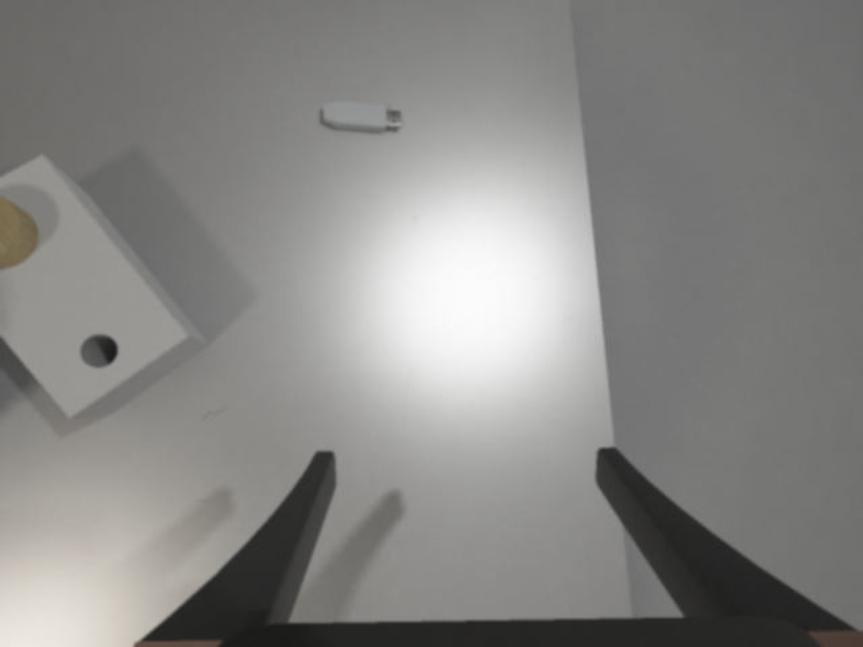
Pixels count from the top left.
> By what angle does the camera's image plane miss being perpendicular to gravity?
16 degrees.
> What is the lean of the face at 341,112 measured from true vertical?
88 degrees.
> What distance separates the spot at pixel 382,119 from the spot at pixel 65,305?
142 millimetres.
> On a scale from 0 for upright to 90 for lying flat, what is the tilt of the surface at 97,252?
90 degrees.
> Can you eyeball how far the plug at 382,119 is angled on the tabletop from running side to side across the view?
2 degrees.
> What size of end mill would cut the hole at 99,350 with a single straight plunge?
11 millimetres.
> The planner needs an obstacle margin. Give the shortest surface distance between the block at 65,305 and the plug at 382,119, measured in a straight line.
95 millimetres.
